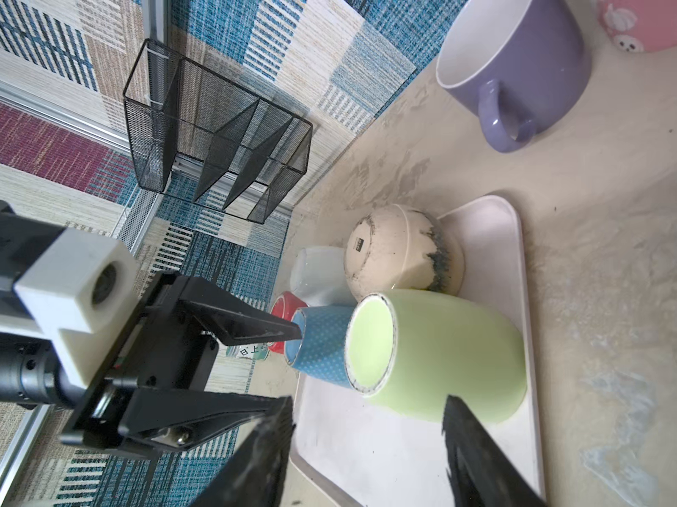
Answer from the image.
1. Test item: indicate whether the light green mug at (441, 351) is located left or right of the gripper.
From what I can see, right.
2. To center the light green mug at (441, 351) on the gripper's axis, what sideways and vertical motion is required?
The gripper should go 4.3 cm right and 3.9 cm down.
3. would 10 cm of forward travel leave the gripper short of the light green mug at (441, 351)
no
